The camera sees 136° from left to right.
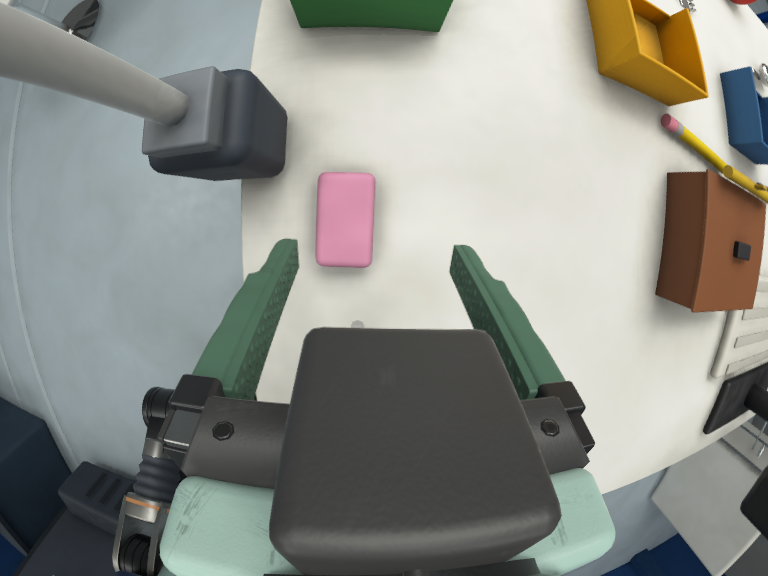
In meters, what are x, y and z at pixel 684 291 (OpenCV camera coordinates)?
(0.265, 0.003, 0.197)

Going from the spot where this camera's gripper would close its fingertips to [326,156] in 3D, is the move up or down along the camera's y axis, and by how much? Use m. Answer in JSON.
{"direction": "up", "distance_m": 0.070}

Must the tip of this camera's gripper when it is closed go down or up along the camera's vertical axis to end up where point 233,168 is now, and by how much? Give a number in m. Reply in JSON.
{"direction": "up", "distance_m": 0.041}

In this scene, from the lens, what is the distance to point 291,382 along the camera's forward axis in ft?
0.776

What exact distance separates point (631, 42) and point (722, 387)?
0.495 m

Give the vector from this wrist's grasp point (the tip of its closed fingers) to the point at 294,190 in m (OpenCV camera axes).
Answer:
(-0.055, -0.048, 0.035)

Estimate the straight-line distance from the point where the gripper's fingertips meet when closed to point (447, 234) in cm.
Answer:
7.0

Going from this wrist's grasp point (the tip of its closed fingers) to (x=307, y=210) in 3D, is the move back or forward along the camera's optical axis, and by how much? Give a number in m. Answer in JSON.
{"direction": "forward", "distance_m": 0.039}

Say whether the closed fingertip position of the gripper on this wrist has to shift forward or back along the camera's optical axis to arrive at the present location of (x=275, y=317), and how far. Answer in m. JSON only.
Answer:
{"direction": "back", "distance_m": 0.046}

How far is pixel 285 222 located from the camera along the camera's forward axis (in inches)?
8.18

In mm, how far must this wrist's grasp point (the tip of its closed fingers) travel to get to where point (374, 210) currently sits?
54

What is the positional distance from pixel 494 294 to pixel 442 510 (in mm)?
106

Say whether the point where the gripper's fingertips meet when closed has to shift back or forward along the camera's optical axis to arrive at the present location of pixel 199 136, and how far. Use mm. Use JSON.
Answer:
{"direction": "back", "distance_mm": 62}

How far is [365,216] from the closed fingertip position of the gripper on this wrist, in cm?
3.7

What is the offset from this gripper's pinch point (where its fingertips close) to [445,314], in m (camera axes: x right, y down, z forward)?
(0.049, 0.036, 0.061)

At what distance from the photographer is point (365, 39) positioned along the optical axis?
0.179 metres

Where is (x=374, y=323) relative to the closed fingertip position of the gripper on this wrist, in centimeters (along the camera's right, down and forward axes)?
(-0.2, 4.2, 6.0)

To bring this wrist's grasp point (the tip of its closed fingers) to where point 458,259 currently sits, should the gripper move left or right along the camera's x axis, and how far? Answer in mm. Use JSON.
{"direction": "right", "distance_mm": 41}

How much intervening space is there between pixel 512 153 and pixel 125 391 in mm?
1575

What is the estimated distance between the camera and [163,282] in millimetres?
942
